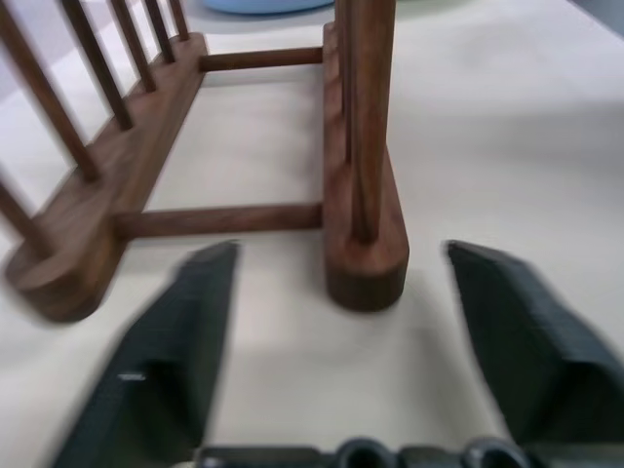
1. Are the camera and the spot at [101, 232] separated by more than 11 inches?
no
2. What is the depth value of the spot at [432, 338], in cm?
about 10.9 centimetres
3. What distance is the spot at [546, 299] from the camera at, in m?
about 0.070 metres
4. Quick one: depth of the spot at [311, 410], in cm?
about 9.6 centimetres
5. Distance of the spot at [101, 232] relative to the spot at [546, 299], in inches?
about 5.2 inches
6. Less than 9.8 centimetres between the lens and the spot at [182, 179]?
no
